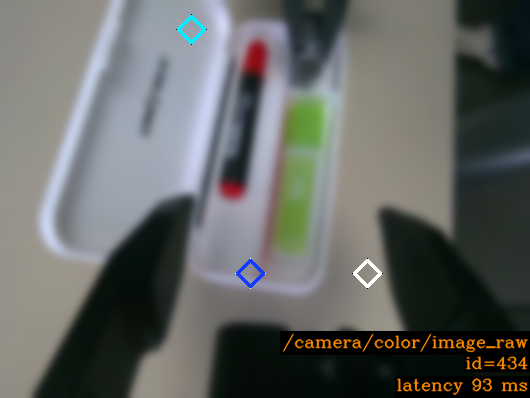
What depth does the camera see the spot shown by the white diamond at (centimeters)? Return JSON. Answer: {"estimate_cm": 20.0}
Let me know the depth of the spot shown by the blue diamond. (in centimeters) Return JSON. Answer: {"estimate_cm": 20.7}
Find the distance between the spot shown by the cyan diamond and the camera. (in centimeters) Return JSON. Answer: {"estimate_cm": 22.6}
